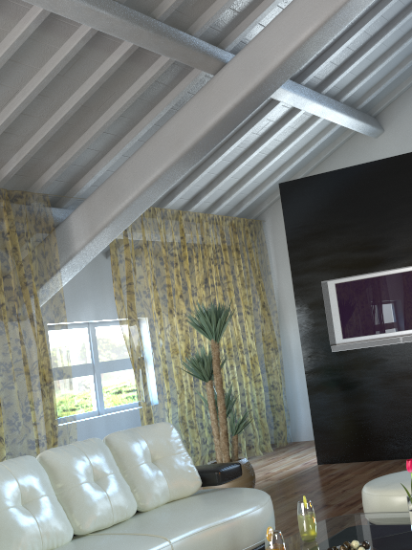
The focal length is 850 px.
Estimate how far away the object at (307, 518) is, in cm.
354.5
